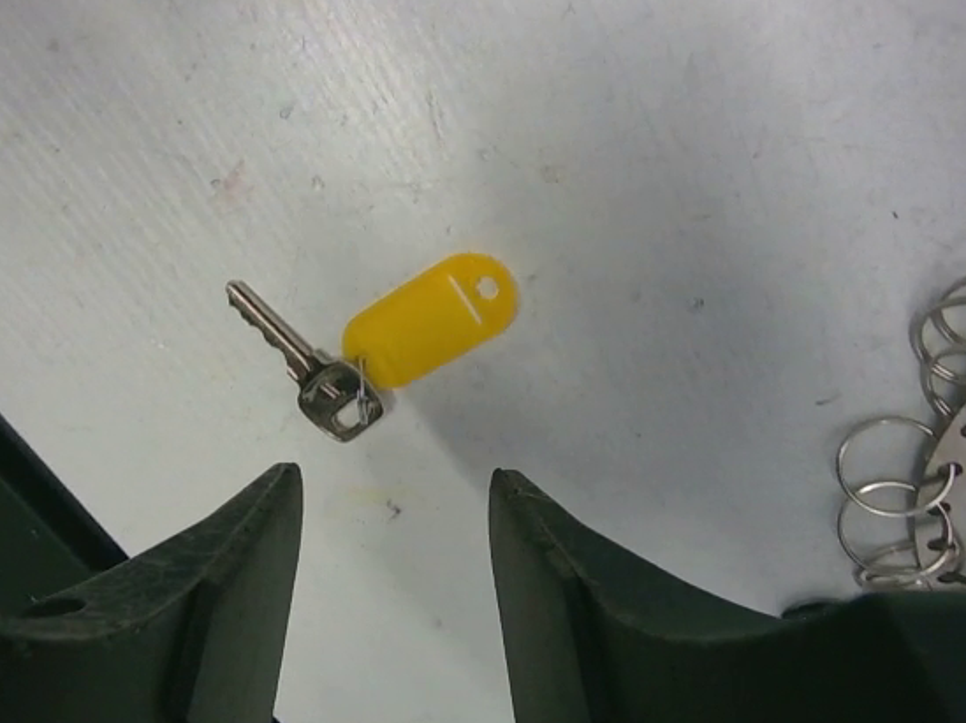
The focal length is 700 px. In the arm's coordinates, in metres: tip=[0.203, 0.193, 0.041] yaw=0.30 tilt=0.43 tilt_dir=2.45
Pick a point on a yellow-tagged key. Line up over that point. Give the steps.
Yellow-tagged key: at (460, 301)
Where the gripper would land: (434, 391)
Offset right in the picture ≈ 0.006 m
Offset up in the picture ≈ 0.026 m
Picture right, in the arm's axes = (cos(yaw), sin(yaw)) = (cos(0.30), sin(0.30)) = (0.955, 0.296)
Picture up, in the arm's axes = (-sin(yaw), cos(yaw)) = (-0.296, 0.955)
Move = offset right * picture right + offset up * picture up = 0.006 * (0.955, 0.296) + 0.026 * (-0.296, 0.955) = (-0.002, 0.027) m
New position = tip + move = (0.203, 0.193) + (-0.002, 0.027) = (0.201, 0.220) m
Length of the move = sqrt((-0.002)^2 + 0.027^2) = 0.027 m
Lined up to begin with (within 0.02 m)? 0.027 >= 0.02, so no
